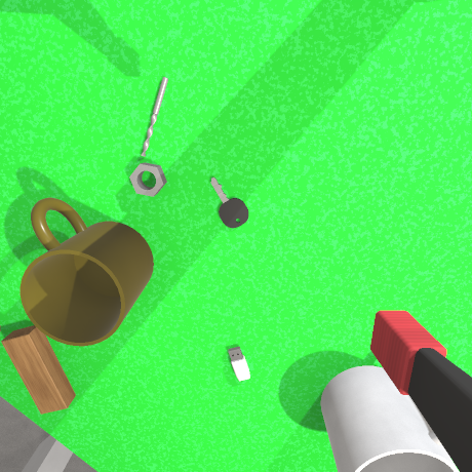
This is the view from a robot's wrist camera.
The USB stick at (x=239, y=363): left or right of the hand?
Right.
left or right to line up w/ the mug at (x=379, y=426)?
Right.
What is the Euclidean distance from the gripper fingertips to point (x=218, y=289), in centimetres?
23.5cm.
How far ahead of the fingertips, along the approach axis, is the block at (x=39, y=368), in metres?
0.209m.
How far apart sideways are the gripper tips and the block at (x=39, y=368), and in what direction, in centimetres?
Left 17.1cm.
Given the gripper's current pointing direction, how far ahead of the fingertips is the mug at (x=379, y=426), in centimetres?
13.3cm.
